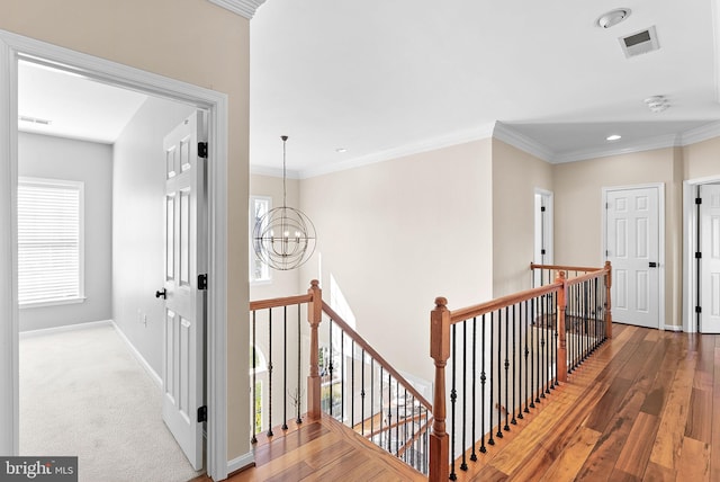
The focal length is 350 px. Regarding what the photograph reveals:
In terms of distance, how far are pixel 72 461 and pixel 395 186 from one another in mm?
4685

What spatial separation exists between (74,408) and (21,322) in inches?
116

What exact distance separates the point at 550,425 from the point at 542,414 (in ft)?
0.47

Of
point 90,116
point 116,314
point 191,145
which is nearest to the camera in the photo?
point 191,145

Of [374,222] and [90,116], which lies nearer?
[90,116]

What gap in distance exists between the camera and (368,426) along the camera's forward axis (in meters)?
6.15

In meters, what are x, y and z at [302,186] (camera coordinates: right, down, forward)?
(-1.23, -1.16, 7.46)

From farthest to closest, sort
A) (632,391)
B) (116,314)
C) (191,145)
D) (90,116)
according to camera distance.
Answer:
(116,314)
(90,116)
(632,391)
(191,145)

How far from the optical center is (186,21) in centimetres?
182

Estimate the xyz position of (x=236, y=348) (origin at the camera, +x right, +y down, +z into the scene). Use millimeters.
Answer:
(-710, 619, 2020)

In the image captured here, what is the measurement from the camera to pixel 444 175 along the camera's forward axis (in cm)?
489

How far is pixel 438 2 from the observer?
2.12 m

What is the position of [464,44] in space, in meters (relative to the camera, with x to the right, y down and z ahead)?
(0.76, -1.43, 2.56)

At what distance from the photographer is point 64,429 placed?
2.43 meters

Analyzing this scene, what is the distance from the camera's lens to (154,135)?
11.0ft

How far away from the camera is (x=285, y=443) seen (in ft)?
7.56

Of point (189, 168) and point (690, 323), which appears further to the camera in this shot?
point (690, 323)

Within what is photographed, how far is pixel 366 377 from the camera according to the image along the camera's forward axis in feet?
21.4

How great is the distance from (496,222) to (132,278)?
443 cm

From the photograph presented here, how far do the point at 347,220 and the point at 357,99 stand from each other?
9.91ft

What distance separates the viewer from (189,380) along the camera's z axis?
2.06 m

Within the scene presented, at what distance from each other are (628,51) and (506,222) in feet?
7.54

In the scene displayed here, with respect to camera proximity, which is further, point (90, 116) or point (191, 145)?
point (90, 116)
